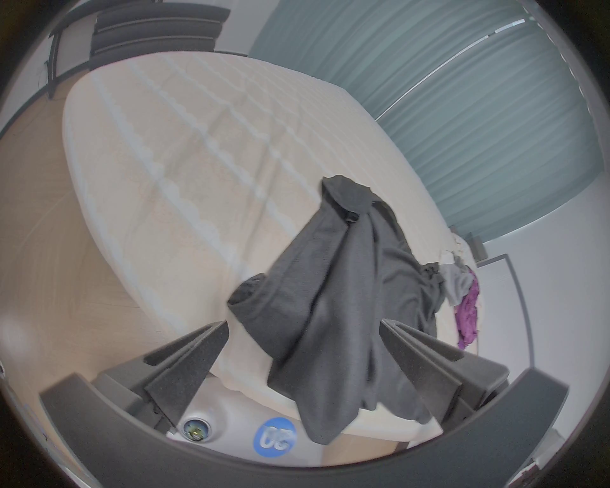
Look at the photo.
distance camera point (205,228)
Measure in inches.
That's 5.2 inches.
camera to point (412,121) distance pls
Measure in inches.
That's 41.0 inches.
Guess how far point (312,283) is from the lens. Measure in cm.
Roughly 16.2 centimetres.
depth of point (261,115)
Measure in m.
The depth is 0.234 metres.
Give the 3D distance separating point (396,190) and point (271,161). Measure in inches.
Just about 17.8 inches.
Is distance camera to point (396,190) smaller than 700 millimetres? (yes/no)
Yes
